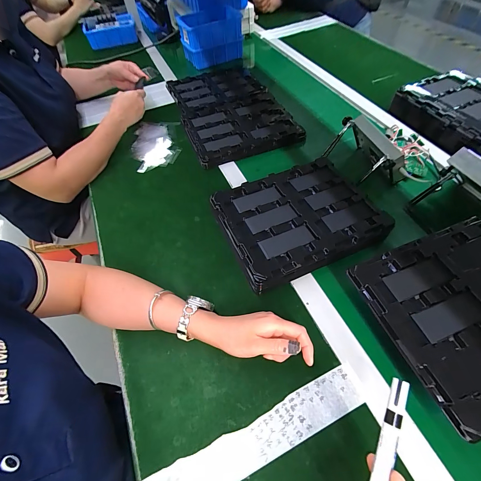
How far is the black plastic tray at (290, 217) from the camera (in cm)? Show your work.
Opposite edges: (248, 280), (391, 216)
Actual size ≈ 30.4 cm
Size in the image = sqrt((391 - 248)^2 + (280 - 216)^2) = 157 px
Focal length ≈ 260 px
Distance = focal length * actual size / size in the image = 260 * 30.4 / 157 = 50.3 cm
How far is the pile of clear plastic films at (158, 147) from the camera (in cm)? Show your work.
Opposite edges: (143, 122), (143, 173)
Actual size ≈ 13.4 cm
Size in the image = 173 - 122 = 51 px
Distance = focal length * actual size / size in the image = 260 * 13.4 / 51 = 68.3 cm
